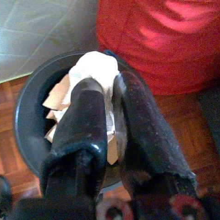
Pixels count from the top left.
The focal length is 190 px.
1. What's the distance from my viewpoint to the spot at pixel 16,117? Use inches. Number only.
15.0
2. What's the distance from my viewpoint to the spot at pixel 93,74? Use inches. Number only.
3.7
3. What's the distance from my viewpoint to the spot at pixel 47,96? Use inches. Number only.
18.4
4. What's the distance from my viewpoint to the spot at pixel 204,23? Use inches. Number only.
9.8
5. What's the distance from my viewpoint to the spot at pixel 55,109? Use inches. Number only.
19.6
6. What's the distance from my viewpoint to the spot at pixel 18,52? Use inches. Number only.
19.1
